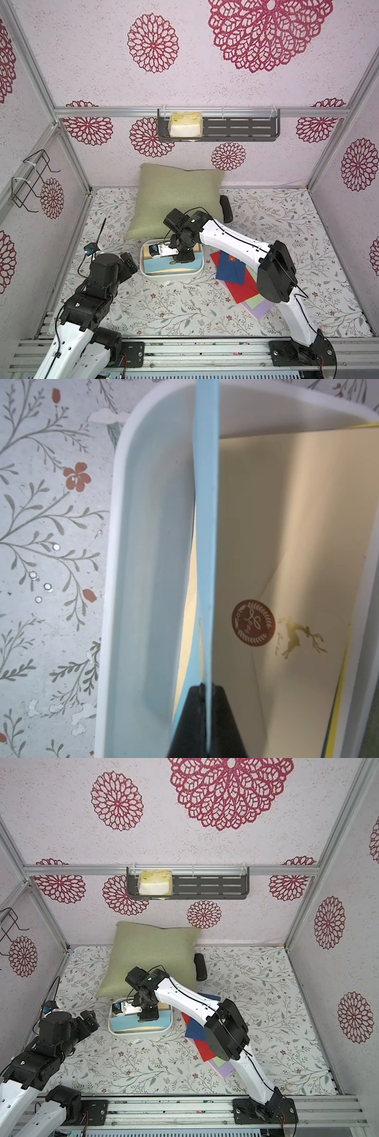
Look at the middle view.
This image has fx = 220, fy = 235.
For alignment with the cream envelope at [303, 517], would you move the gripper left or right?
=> right
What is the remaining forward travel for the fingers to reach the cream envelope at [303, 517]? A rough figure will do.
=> 3 in or so.
